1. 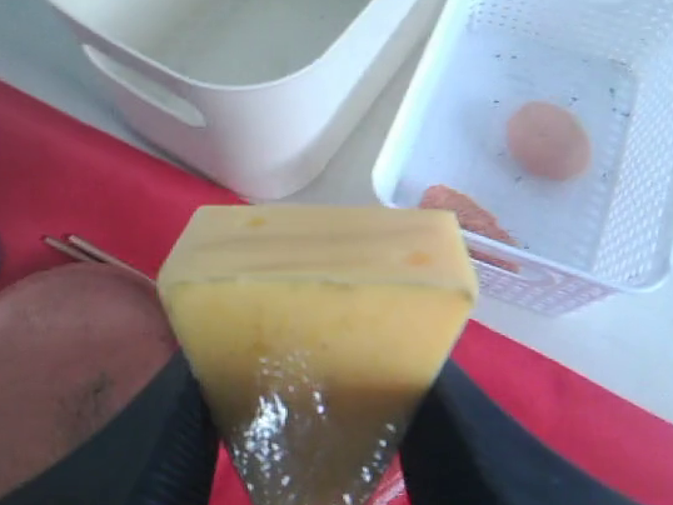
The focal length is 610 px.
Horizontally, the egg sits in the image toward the right.
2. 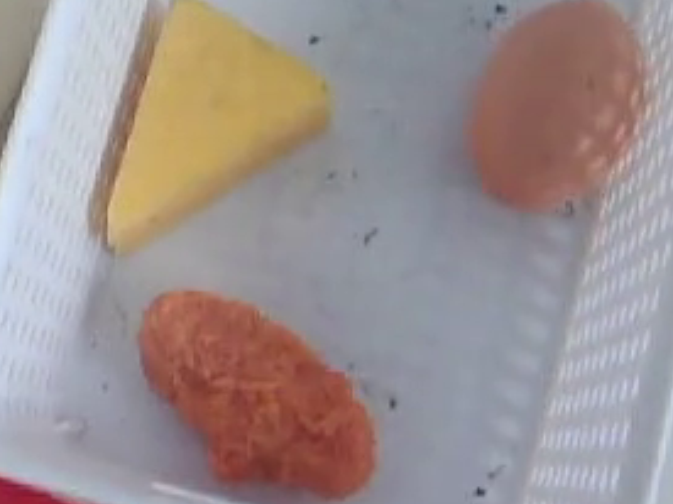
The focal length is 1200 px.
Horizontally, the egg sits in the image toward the right.
